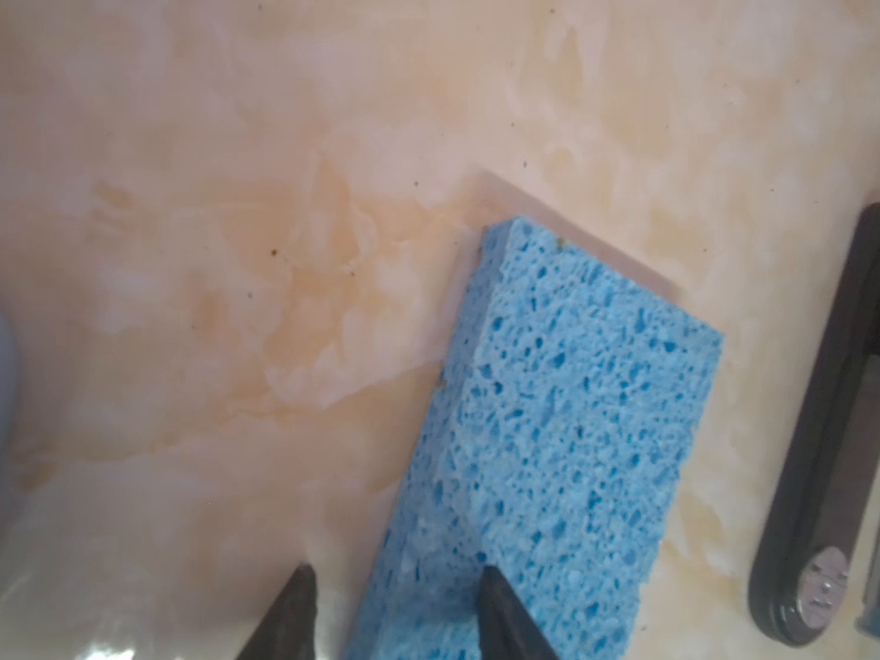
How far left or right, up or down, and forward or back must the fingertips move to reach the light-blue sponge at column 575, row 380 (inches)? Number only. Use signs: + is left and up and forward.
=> -1.8, 1.5, 1.0
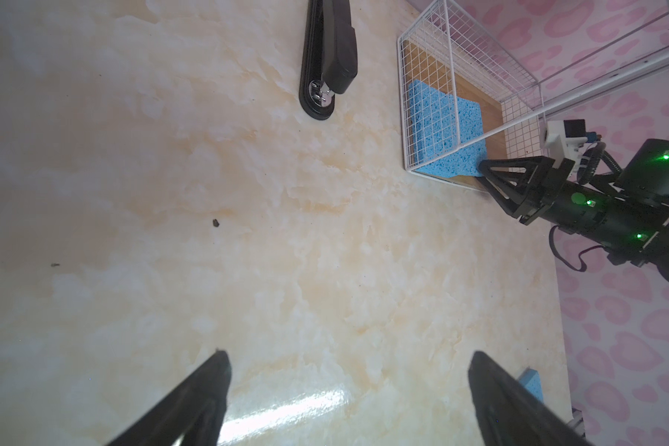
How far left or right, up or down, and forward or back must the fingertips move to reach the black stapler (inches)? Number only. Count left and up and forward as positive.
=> 0.6, 3.9, 8.4
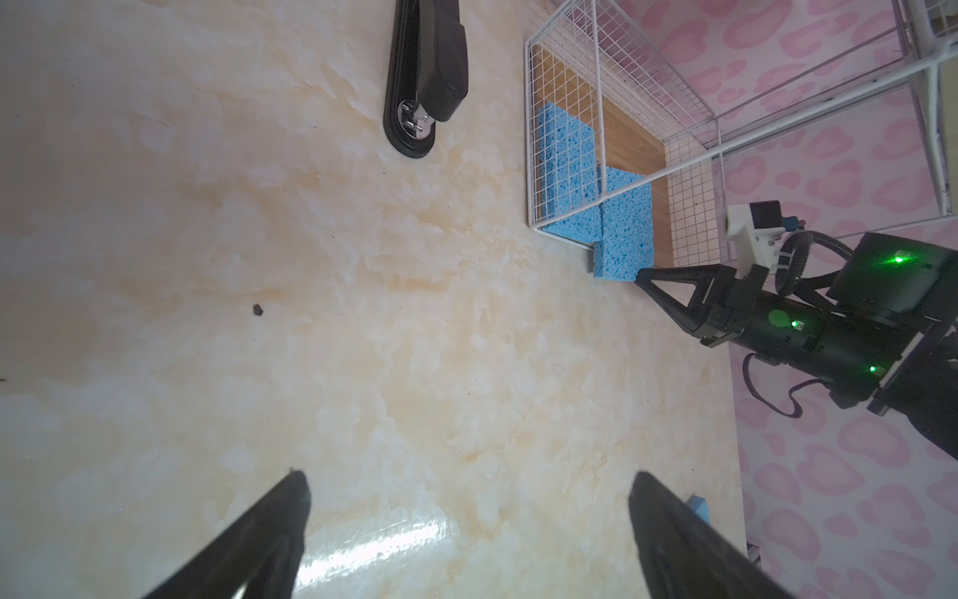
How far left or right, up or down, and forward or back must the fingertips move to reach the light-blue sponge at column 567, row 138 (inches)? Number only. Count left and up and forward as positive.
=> -4.2, 2.8, 12.3
